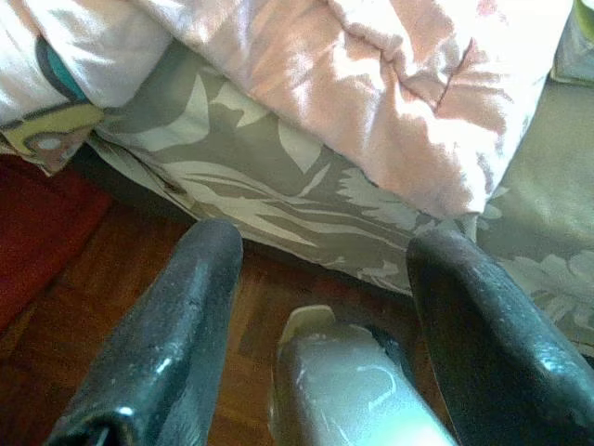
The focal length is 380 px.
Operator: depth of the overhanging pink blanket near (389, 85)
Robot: 17.1 centimetres
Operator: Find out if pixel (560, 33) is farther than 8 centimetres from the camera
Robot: Yes
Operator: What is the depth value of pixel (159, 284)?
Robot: 6.5 centimetres
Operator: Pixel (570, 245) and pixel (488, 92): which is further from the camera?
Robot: Pixel (570, 245)
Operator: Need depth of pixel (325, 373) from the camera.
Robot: 17.7 centimetres
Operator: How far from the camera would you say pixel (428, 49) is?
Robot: 16.5 centimetres
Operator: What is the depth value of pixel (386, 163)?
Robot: 18.3 centimetres
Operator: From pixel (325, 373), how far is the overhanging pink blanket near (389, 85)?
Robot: 13.8 centimetres
